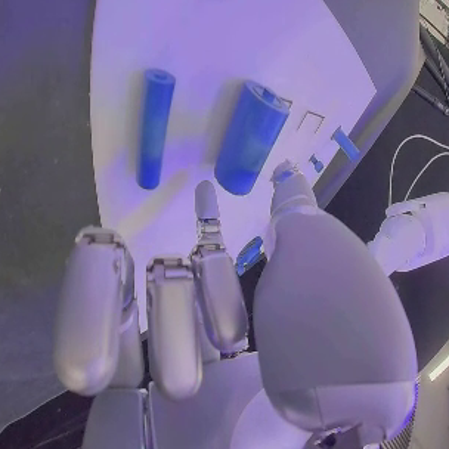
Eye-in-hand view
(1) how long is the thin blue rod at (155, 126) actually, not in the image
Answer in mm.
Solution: Approximately 51 millimetres
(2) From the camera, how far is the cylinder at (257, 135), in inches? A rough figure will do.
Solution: Approximately 4 inches
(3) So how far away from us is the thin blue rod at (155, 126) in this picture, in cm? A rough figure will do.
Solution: Approximately 8 centimetres
